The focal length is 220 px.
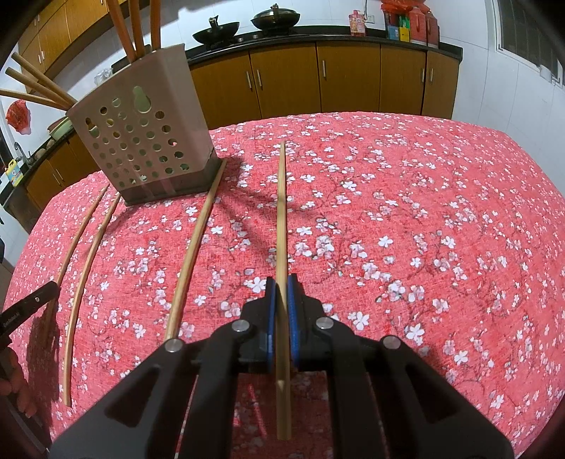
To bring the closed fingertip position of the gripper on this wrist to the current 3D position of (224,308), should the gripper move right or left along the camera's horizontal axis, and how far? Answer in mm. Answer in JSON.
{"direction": "left", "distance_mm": 36}

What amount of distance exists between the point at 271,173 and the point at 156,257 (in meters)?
0.131

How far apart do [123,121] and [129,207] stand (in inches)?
4.43

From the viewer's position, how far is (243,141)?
26.0cm

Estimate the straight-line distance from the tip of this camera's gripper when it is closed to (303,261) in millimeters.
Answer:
24

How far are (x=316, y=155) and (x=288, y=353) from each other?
190mm

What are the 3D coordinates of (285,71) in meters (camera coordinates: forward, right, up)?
(0.987, 0.023, 0.900)

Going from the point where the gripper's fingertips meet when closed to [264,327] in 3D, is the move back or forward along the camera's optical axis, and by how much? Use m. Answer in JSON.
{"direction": "back", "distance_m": 0.050}

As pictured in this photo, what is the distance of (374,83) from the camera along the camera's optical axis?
1050 mm

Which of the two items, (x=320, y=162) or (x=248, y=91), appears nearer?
(x=320, y=162)

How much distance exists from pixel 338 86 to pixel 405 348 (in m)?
1.401

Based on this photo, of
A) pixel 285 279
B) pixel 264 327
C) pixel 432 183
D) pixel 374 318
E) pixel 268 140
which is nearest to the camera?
pixel 264 327

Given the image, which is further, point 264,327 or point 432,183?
point 432,183

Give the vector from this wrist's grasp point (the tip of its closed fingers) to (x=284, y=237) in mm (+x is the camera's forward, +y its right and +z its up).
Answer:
(21, 1, 31)

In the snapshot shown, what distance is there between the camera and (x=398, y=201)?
162 mm

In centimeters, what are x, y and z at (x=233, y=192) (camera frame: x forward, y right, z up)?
(19.5, -4.4, 3.4)

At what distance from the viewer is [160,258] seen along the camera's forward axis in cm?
15.6

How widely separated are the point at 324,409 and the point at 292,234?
0.115 m

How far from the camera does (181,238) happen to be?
16.6cm

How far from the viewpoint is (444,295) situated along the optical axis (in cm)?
10.6

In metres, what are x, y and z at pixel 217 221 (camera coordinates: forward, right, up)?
(0.173, -0.053, 0.007)

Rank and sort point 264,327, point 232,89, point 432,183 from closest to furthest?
point 264,327 < point 432,183 < point 232,89

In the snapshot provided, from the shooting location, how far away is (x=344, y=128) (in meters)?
0.257

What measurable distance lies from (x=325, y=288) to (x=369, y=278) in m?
0.029

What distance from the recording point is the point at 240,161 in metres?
0.230

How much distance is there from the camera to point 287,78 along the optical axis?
102.5 centimetres

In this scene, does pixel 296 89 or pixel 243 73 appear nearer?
pixel 243 73
